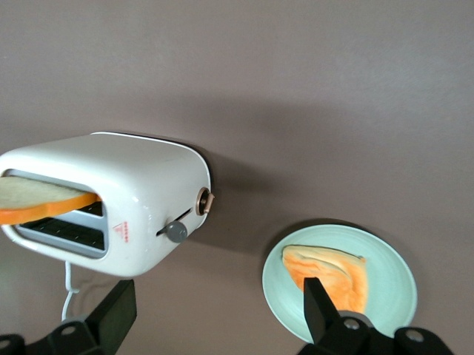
What would you say the width of the grey toaster button is? Answer in a sentence.
I'd put it at 2 cm.

Need depth of the round dial from the camera. Tell me briefly.
Close to 39 cm.

